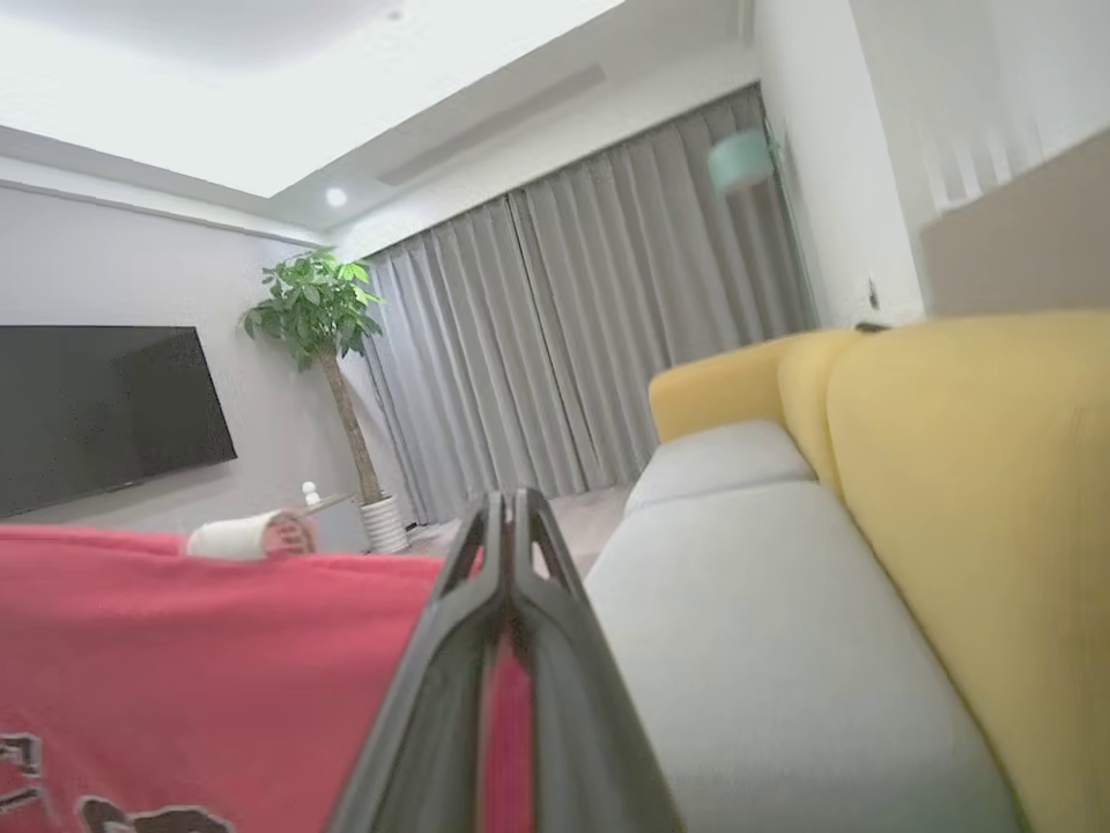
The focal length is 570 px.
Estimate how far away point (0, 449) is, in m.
1.961
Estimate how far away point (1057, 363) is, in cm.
46.1
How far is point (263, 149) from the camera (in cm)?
297.0
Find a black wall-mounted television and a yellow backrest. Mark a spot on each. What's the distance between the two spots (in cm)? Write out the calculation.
Black wall-mounted television: pixel (73, 412), depth ≈ 221.7 cm
Yellow backrest: pixel (1040, 429), depth ≈ 42.1 cm
Difference across the image ≈ 212.0 cm
Depth difference = 221.7 - 42.1 = 179.6 cm
Straight-line distance = sqrt(difference across the image^2 + depth difference^2) = sqrt(212.0^2 + 179.6^2) = 277.8 cm
